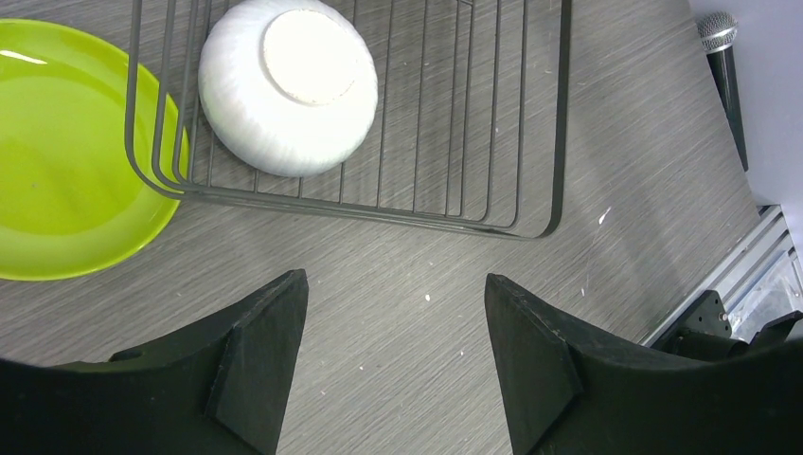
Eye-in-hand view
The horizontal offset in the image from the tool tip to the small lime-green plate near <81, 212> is 7.7 inches to the left.
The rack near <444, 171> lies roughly 9.2 inches from the fingertips.
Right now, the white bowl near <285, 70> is 5.5 inches from the gripper tips.
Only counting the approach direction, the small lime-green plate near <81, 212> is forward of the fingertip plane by 3.5 inches.
